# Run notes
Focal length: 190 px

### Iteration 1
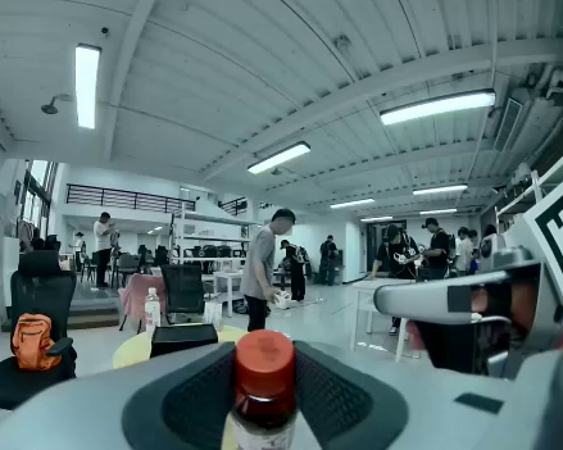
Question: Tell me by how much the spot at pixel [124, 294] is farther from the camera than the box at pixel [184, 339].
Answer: about 1.27 metres

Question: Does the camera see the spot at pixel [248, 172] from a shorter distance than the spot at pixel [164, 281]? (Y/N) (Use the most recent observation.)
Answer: N

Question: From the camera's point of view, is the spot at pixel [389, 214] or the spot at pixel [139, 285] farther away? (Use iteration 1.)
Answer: the spot at pixel [389, 214]


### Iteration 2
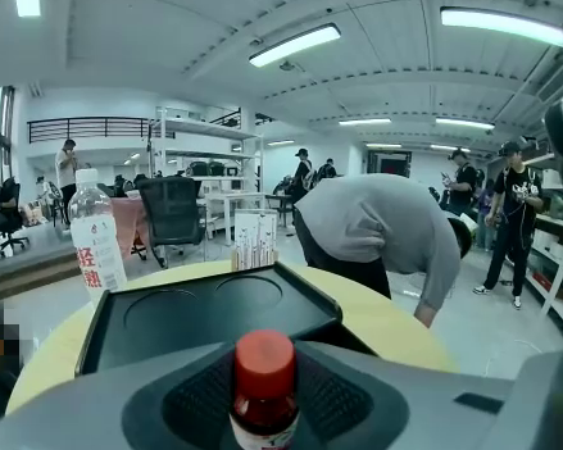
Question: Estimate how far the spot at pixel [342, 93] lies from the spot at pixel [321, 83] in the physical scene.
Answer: about 0.58 metres

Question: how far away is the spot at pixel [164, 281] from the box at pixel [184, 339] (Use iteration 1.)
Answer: about 1.69 metres

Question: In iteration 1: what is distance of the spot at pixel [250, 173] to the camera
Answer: about 4.18 metres

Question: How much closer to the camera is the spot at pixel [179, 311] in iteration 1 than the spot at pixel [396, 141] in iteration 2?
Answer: 3.26 metres

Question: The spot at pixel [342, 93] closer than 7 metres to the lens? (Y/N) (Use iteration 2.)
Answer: Y

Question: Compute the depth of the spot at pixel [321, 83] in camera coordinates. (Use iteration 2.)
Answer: about 3.29 metres

